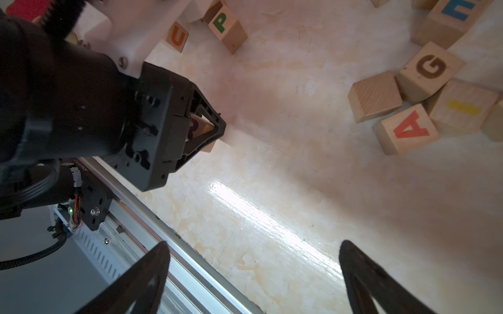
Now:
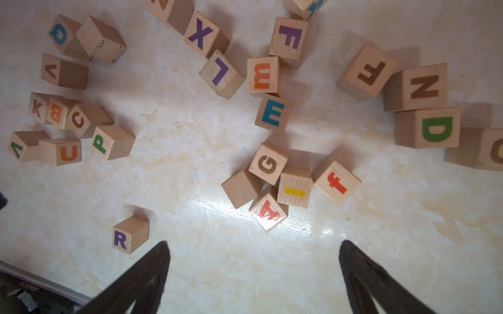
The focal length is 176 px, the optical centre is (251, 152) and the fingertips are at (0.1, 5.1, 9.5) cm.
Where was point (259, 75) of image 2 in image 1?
out of view
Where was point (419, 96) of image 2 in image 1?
out of view
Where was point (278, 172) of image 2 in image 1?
[444, 79]
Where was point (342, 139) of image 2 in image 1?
out of view
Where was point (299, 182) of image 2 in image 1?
[475, 95]
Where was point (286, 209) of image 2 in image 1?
[441, 128]
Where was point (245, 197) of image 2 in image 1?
[384, 103]
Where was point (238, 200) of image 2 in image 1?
[371, 105]
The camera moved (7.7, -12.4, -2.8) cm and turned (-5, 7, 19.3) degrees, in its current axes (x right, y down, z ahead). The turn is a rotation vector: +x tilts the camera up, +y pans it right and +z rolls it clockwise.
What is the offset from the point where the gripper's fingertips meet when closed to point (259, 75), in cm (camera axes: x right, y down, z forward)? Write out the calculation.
Same point in image 1: out of view, so can't triangulate
Depth by eye ~ 16.2 cm
Right of the camera ~ 0.7 cm
Down from the camera ~ -6.6 cm
From the fingertips = (right, down, depth) - fingertips = (0.7, -6.6, 16.2) - (0.1, 5.1, 9.5) = (0.6, -11.7, 6.7) cm
Is that point where the fingertips would close? no
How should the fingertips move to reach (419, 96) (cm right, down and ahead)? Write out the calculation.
Same point in image 1: out of view, so can't triangulate
Depth by eye ~ 13.7 cm
Right of the camera ~ 13.0 cm
Down from the camera ~ -4.1 cm
From the fingertips = (right, down, depth) - fingertips = (13.0, -4.1, 13.7) - (0.1, 5.1, 9.5) = (12.9, -9.2, 4.2) cm
Is that point where the fingertips would close? no
